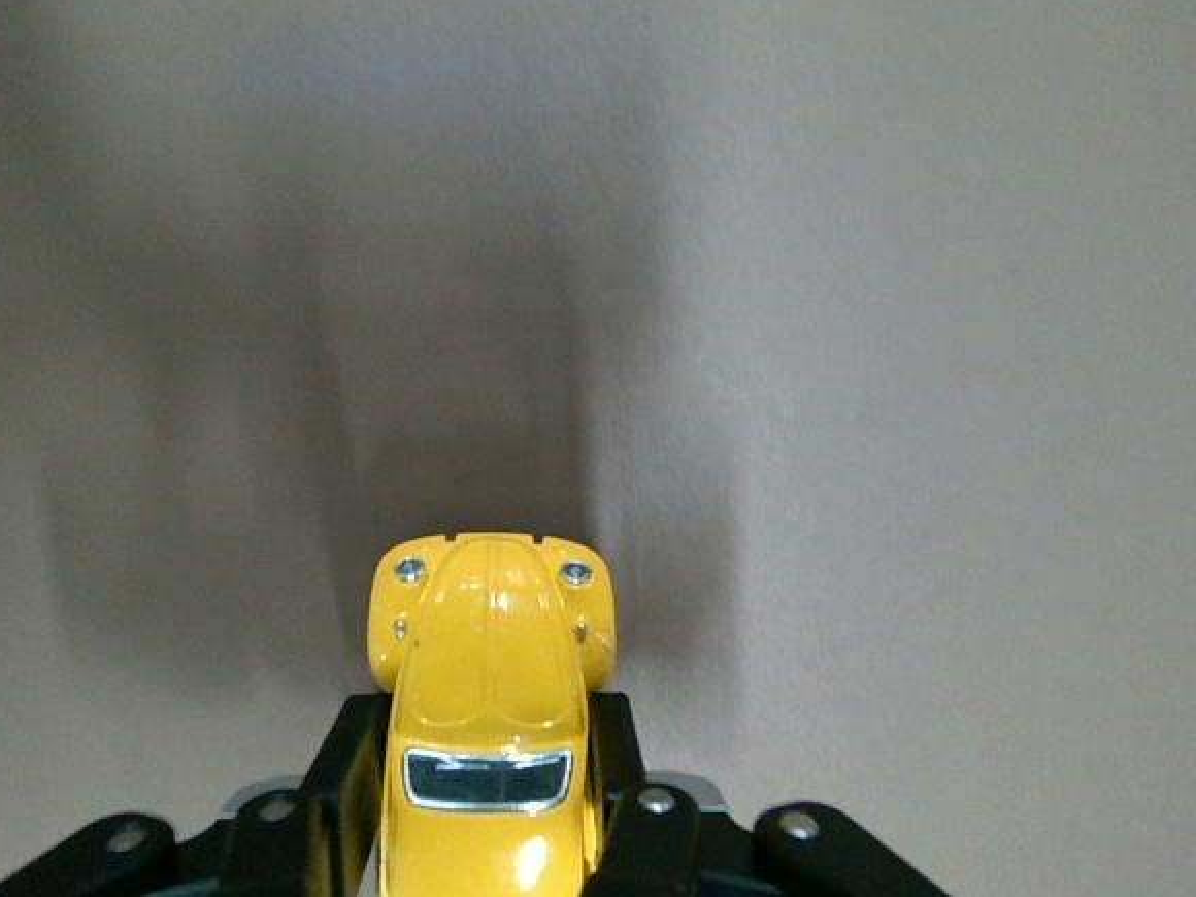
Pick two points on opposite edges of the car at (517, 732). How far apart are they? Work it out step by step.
Actual size ≈ 3.4 cm
Endpoints: (388, 732), (588, 732)
Size in the image = 588 − 388 = 200 px
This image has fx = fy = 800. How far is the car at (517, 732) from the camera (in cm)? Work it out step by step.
Distance from the camera = focal length × actual size / size in the image = 800 × 3.4 / 200 = 13.6 cm
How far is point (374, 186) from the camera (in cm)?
15.2
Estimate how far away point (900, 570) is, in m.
0.165
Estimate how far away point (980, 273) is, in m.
0.156
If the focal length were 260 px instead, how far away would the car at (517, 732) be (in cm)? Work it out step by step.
Distance from the camera = focal length × actual size / size in the image = 260 × 3.4 / 200 = 4.4 cm
